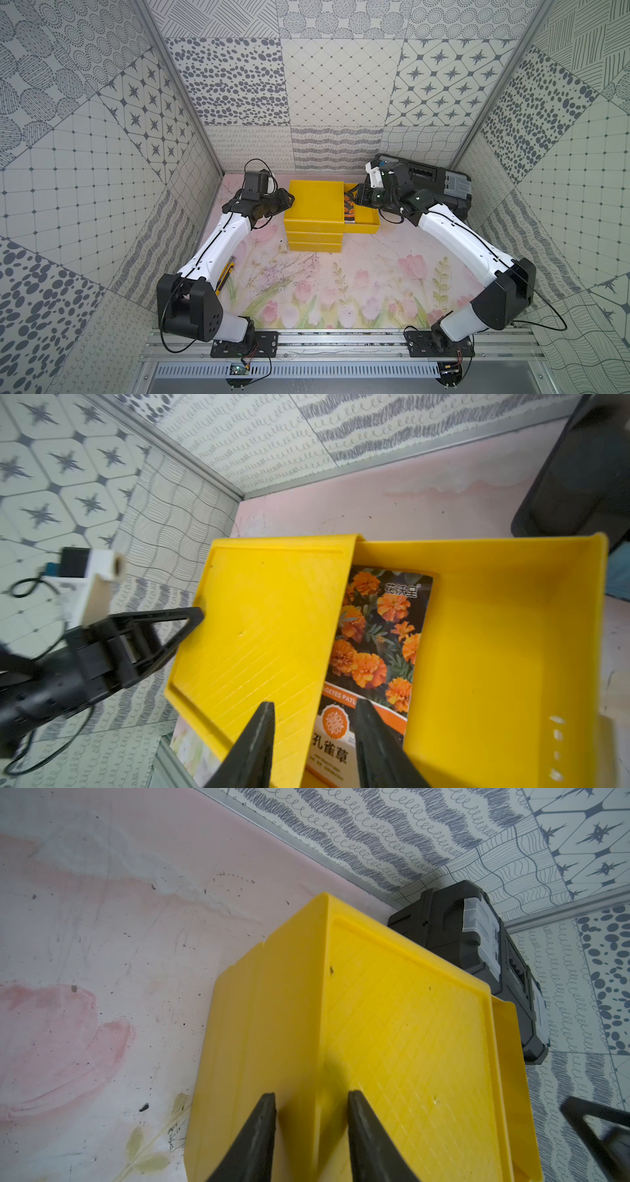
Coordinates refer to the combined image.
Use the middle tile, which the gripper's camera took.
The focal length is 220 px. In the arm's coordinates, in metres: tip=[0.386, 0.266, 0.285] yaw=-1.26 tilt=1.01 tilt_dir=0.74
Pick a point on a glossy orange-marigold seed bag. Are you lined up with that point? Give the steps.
Glossy orange-marigold seed bag: pixel (374, 633)
Going straight down, the gripper lands at: (384, 704)
Error right in the picture: about -0.002 m
Error up in the picture: about 0.051 m
Picture right, in the arm's axes = (cos(yaw), sin(yaw)) = (cos(-1.26), sin(-1.26)) = (0.306, -0.952)
Picture up, in the arm's axes = (-sin(yaw), cos(yaw)) = (0.952, 0.306)
Move = error right * picture right + error up * picture up = -0.002 * (0.306, -0.952) + 0.051 * (0.952, 0.306) = (0.048, 0.018) m
New position = tip + move = (0.386, 0.266) + (0.048, 0.018) = (0.434, 0.284) m
Distance to move = sqrt(0.048^2 + 0.018^2) = 0.051 m
Lined up (within 0.02 m)? 0.051 >= 0.02, so no
